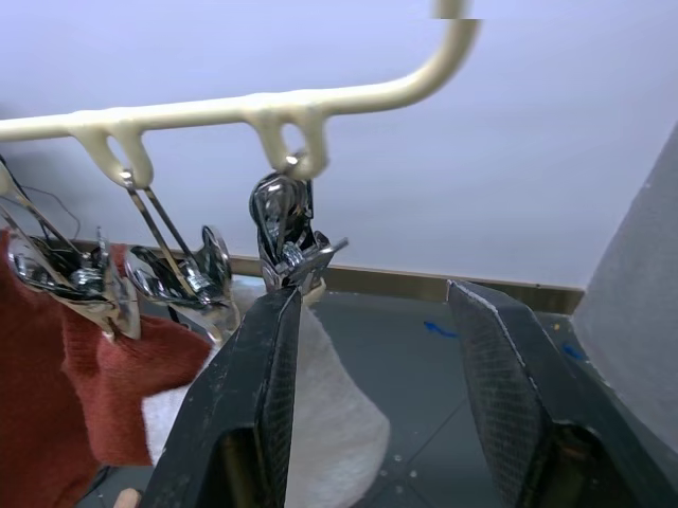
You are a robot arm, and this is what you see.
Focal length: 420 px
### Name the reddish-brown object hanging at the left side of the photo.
It is a piece of fabric, possibly a sock.

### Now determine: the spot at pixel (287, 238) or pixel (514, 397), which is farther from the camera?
The spot at pixel (287, 238).

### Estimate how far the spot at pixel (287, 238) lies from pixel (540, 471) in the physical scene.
0.086 m.

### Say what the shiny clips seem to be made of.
They seem to be made of metal.

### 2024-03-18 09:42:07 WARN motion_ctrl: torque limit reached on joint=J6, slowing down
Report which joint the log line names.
J6

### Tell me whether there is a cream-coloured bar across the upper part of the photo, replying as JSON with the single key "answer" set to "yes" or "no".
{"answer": "yes"}

